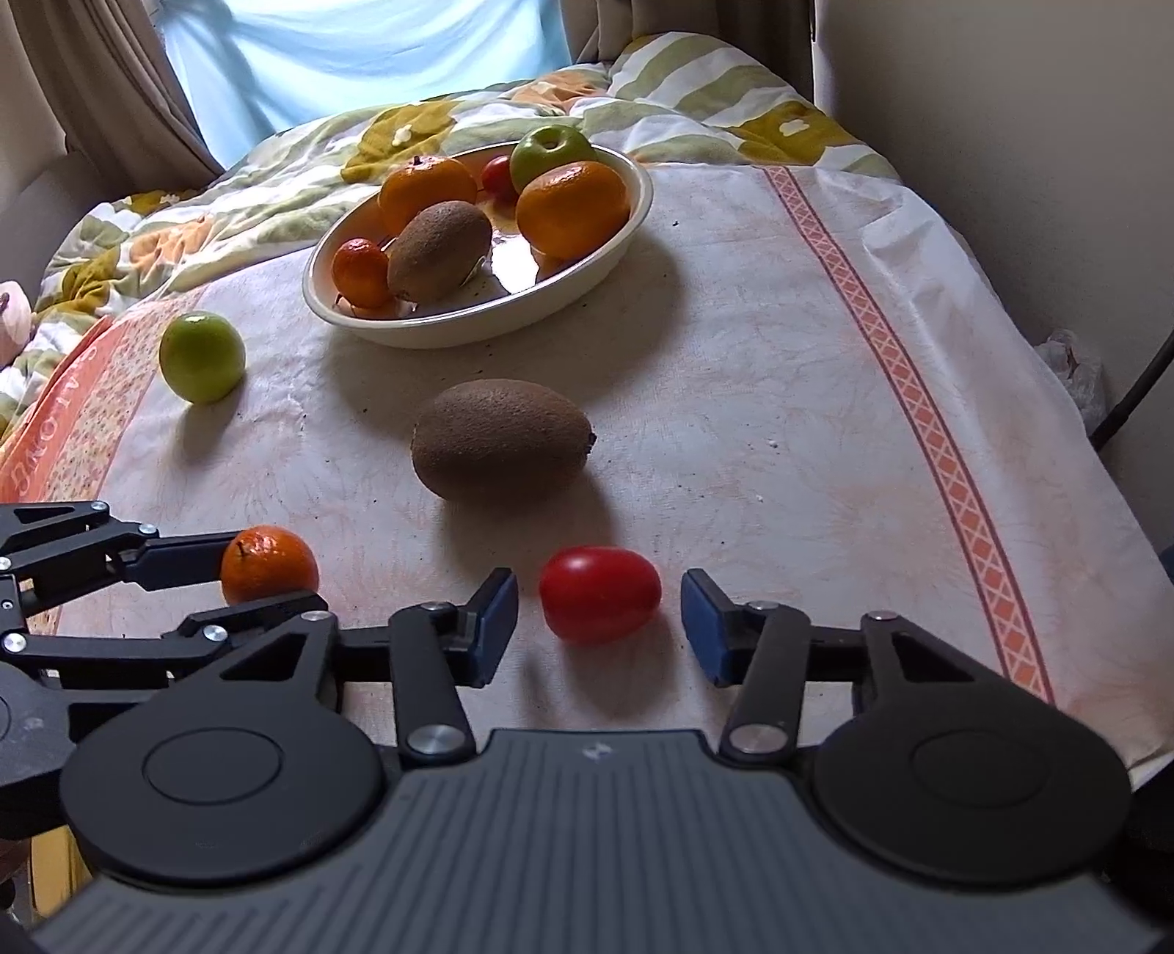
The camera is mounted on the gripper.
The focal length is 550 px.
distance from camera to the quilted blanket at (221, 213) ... 879 mm
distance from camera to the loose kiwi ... 177 mm
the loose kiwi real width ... 44 mm
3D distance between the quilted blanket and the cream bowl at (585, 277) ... 1102 mm
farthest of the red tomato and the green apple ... the green apple
